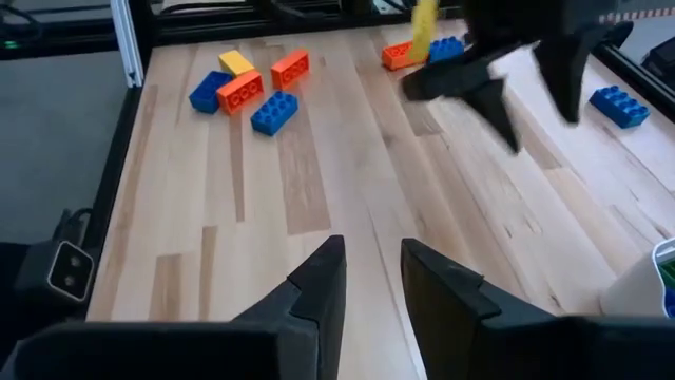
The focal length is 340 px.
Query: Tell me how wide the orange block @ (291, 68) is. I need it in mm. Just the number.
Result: 36
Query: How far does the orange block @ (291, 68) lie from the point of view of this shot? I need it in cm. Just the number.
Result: 50.0
